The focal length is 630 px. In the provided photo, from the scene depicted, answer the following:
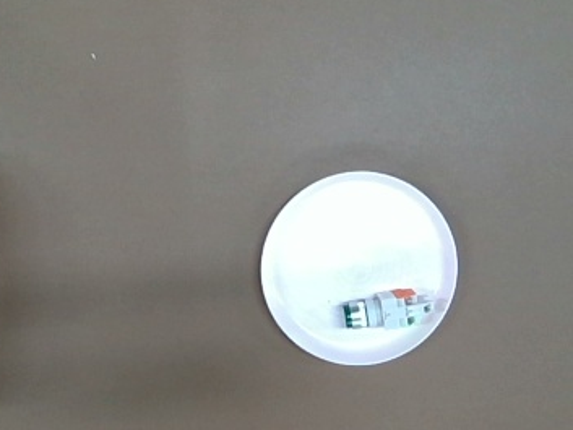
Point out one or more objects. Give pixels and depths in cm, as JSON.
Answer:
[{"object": "plate", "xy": [304, 236], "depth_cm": 59.9}]

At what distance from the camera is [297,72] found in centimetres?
59.9

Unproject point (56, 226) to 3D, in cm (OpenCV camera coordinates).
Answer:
(-22.5, 1.1, 60.7)

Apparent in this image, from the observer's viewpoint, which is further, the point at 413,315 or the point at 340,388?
the point at 340,388

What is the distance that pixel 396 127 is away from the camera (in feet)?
1.972

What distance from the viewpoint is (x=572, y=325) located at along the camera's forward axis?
2.000ft

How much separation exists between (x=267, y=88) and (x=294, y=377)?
280mm

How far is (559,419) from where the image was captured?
2.017 ft

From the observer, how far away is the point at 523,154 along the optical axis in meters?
0.602

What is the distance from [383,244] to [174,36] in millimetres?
275

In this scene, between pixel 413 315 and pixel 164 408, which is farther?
pixel 164 408

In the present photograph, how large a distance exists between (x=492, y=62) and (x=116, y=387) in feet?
1.566

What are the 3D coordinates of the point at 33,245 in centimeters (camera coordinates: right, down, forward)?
(-24.9, 3.0, 60.8)

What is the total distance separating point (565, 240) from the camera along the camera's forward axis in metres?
0.606

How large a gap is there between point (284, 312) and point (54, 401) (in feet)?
0.833

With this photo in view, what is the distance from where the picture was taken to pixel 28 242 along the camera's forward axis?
0.607 meters

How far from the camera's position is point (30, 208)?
1.988 feet
